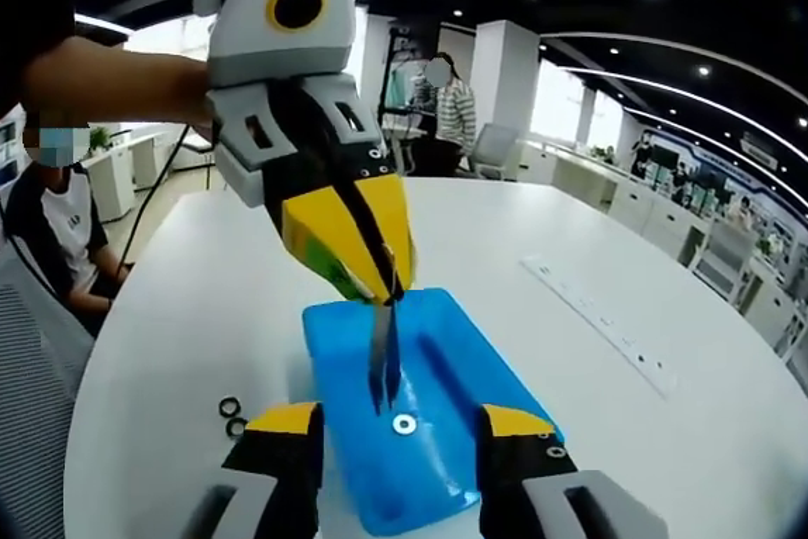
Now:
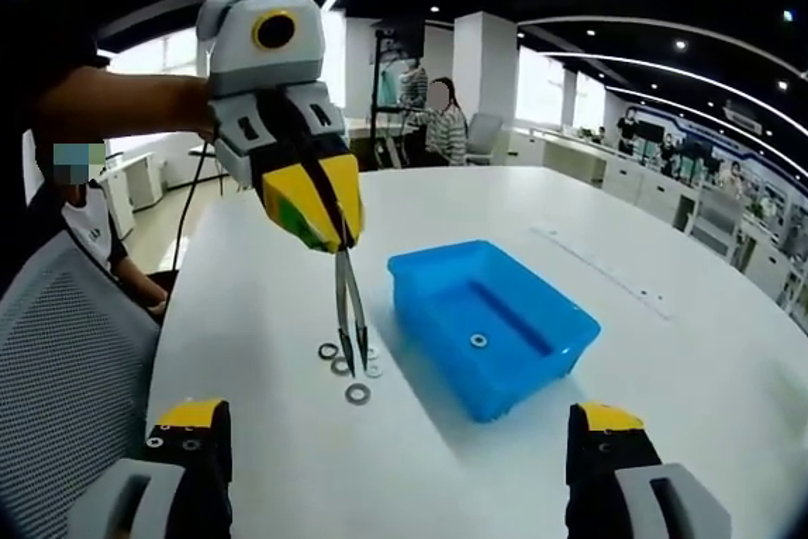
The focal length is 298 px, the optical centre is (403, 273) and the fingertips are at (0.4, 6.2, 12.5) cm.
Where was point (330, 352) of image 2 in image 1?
[231, 409]
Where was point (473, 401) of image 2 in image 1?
[364, 515]
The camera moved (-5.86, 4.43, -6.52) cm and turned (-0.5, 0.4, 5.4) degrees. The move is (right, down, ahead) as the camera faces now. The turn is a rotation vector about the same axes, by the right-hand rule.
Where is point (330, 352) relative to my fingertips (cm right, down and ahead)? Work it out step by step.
Match in image 1: (231, 409)
Lens distortion: too large to triangulate
Depth ~ 24.5 cm
Right of the camera ~ -6.3 cm
Down from the camera ~ 6.8 cm
Offset = (right, down, depth) - fingertips = (-6.3, 6.8, 24.5) - (0.4, 6.2, 12.5) = (-6.7, 0.6, 12.0) cm
Would closing now pinch that exact spot? no
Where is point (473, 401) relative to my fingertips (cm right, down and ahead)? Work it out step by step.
Match in image 1: (364, 515)
Lens distortion: too large to triangulate
Depth ~ 18.9 cm
Right of the camera ~ 4.9 cm
Down from the camera ~ 8.9 cm
Offset = (right, down, depth) - fingertips = (4.9, 8.9, 18.9) - (0.4, 6.2, 12.5) = (4.5, 2.7, 6.4) cm
Would closing now pinch that exact spot? no
